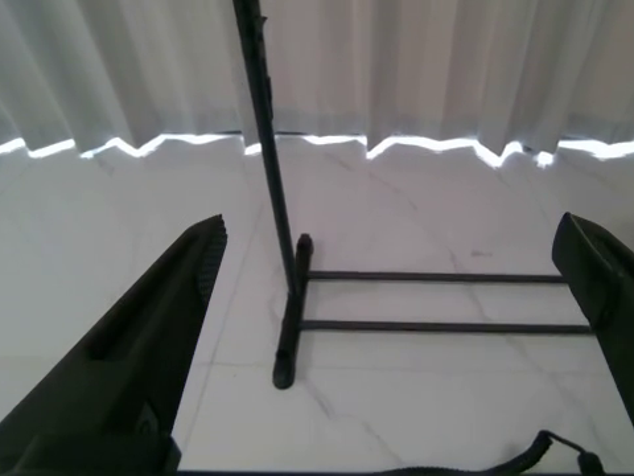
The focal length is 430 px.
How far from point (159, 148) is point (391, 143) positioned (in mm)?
807

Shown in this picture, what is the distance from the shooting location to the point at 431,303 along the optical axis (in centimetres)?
94.7

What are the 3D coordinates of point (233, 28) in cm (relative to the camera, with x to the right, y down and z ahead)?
(-23.1, -59.0, 122.1)

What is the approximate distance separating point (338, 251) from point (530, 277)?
46.9cm

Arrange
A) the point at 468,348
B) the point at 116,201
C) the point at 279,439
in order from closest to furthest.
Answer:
1. the point at 279,439
2. the point at 468,348
3. the point at 116,201

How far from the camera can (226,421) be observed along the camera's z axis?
0.787 meters

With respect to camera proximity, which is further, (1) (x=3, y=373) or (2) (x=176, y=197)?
(2) (x=176, y=197)

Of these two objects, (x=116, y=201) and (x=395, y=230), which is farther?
(x=116, y=201)

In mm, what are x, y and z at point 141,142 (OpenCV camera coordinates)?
(-597, -331, 1528)

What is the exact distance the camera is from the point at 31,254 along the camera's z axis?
1.166 meters

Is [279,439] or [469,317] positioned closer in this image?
[279,439]

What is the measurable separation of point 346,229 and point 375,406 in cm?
50.5

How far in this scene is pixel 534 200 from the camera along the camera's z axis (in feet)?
3.932

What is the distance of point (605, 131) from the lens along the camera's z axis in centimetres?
134.5

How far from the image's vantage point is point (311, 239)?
109.5 centimetres

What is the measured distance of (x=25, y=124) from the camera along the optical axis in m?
1.501

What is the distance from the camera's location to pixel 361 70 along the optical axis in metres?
1.303

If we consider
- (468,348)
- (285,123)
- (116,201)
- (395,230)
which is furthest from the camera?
(285,123)

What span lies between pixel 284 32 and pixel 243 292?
0.805 m

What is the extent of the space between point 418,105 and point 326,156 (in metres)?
0.346

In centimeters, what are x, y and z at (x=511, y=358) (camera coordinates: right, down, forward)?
(39.6, 24.5, 82.7)

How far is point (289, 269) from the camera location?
0.873m

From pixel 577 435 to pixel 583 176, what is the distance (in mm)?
878
